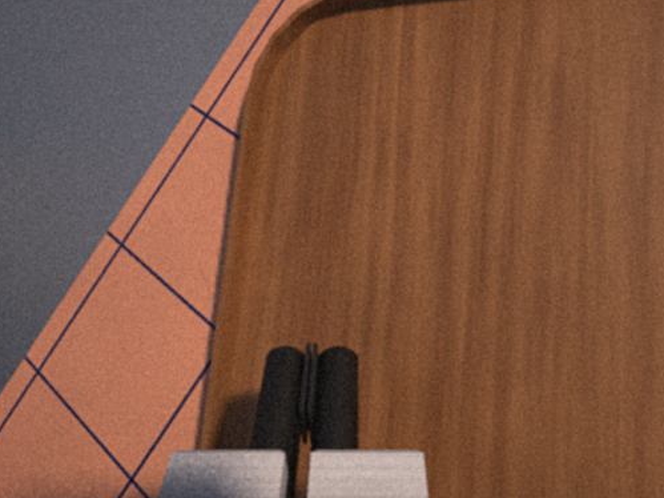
Which one's further back, point 181,63 or point 512,326? The farther one is point 181,63.
Which one is farther, camera-wise: point 359,177 or the tray located at 567,253? Looks like point 359,177.
How far into the scene is point 431,272, counting from the camera? Roughly is fine. It's roughly 14 centimetres from the lens.
Tell me the distance from the camera to point 160,55. Roughly is fine. Its depth is about 101 centimetres.
What is the depth value of point 329,31? Roughly is fine. 16 centimetres from the camera.
How far away does point 184,172 sit from the point where this was shot? Roughly is fine. The camera is 18 centimetres from point 184,172.
